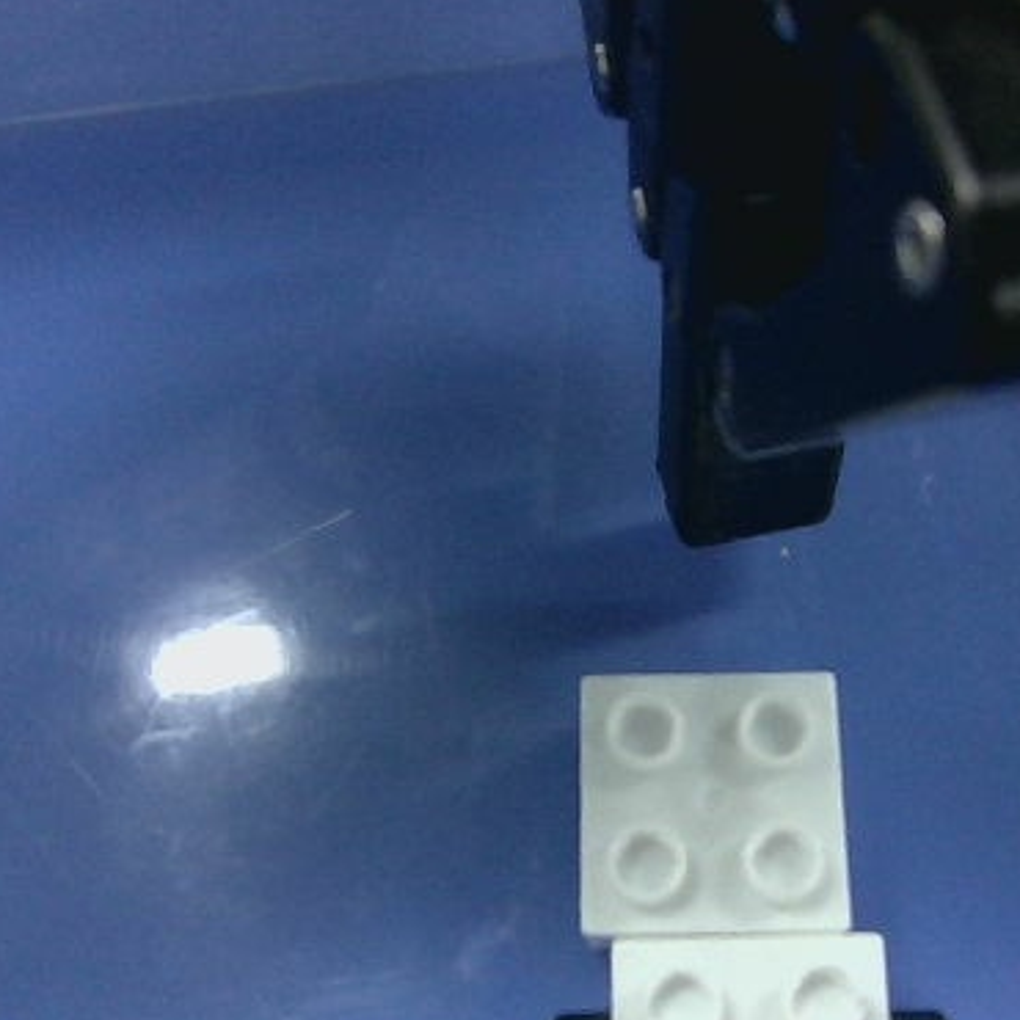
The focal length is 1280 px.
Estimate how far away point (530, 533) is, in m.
0.19
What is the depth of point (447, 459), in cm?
19.3
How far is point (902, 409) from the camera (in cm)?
8.1
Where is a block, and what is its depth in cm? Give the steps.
Pixel: (712, 776)
Edge pixels: (583, 810), (841, 798)
Apparent size = sqrt((841 - 583)^2 + (810 - 798)^2) = 258 px
Actual size: about 3.1 cm
Depth = focal length * actual size / apparent size = 1280 * 3.1 / 258 = 15.4 cm
